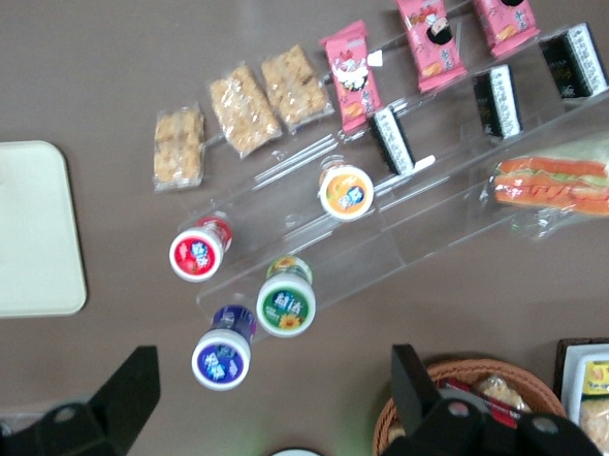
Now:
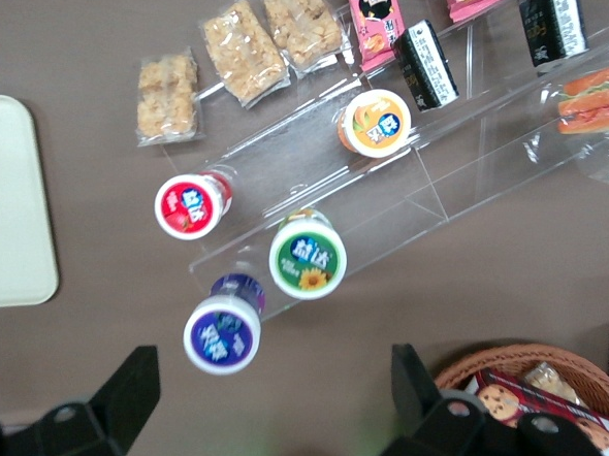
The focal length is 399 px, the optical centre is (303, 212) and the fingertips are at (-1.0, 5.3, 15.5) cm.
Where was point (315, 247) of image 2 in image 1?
[291, 298]
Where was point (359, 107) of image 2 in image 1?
[332, 180]
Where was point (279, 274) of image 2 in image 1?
[264, 317]
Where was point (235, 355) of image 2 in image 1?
[231, 375]
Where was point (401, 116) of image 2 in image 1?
[365, 188]
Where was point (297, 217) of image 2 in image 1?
[281, 267]
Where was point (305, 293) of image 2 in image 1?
[283, 331]
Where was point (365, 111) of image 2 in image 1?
[337, 184]
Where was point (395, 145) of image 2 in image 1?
[361, 211]
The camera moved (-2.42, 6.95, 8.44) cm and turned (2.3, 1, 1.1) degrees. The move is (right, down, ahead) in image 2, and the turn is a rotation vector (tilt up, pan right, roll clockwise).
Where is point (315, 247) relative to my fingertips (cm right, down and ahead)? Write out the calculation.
In image 1: (291, 298)
Lens distortion: small
With the camera's turn undone = (291, 298) rotated by (-2.3, -1, -1.1) degrees = (286, 315)
Shift in y = 315 − 247 = 68 px
Pixels from centre = 315 − 212 = 103 px
Depth = (focal length × move down − pixels from centre × move ahead) ÷ shift = (399 × 6.95 − 103 × 8.44) ÷ 68 = (2773.05 − 869.32) ÷ 68 = 1903.73 ÷ 68 = 28.0 cm
Right of the camera = (x − centre x) × depth ÷ focal length = (315 − 303) × 28.0 ÷ 399 = 0.8 cm
Down from the camera = (y − centre y) × depth ÷ focal length = (247 − 212) × 28.0 ÷ 399 = 2.5 cm
From the fingertips = (right, down, depth) − fingertips = (0.8, 2.5, 28.0) − (-1.0, 5.3, 15.5) = (1.8, -2.8, 12.5) cm
Would the fingertips close on that exact spot? no
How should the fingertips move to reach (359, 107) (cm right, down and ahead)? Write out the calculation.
In image 1: (332, 180)
Lens distortion: small
With the camera's turn undone = (332, 180) rotated by (-2.3, -1, -1.1) degrees = (324, 196)
Shift in y = 196 − 107 = 89 px
Pixels from centre = 196 − 212 = -16 px
Depth = (focal length × move down − pixels from centre × move ahead) ÷ shift = (399 × 6.95 − (-16) × 8.44) ÷ 89 = (2773.05 − (-135.04)) ÷ 89 = 2908.09 ÷ 89 = 32.7 cm
Right of the camera = (x − centre x) × depth ÷ focal length = (359 − 303) × 32.7 ÷ 399 = 4.6 cm
Down from the camera = (y − centre y) × depth ÷ focal length = (107 − 212) × 32.7 ÷ 399 = -8.6 cm
From the fingertips = (right, down, depth) − fingertips = (4.6, -8.6, 32.7) − (-1.0, 5.3, 15.5) = (5.6, -13.9, 17.2) cm
Would the fingertips close on that exact spot? no
